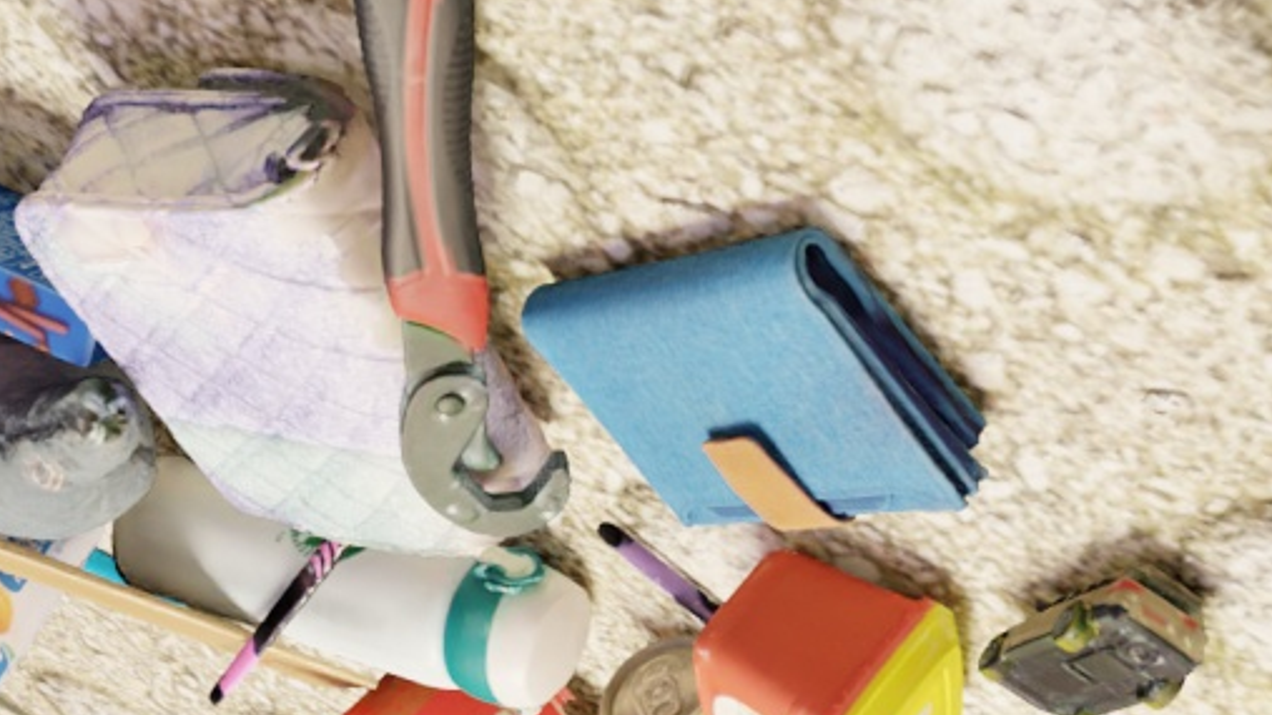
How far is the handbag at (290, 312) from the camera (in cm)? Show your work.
Endpoints: (215, 71), (371, 549)
Real size ≈ 17.7 cm
Size in pixels = √((371 - 215)² + (549 - 71)²) = 503 px
Focal length ≈ 2300 px
Distance = focal length · real size / size in pixels = 2300 · 17.7 / 503 = 80.9 cm
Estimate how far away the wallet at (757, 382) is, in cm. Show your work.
Endpoints: (523, 308), (983, 472)
Real size ≈ 15.5 cm
Size in pixels = √((983 - 523)² + (472 - 308)²) = 488 px
Distance = focal length · real size / size in pixels = 2300 · 15.5 / 488 = 73.1 cm
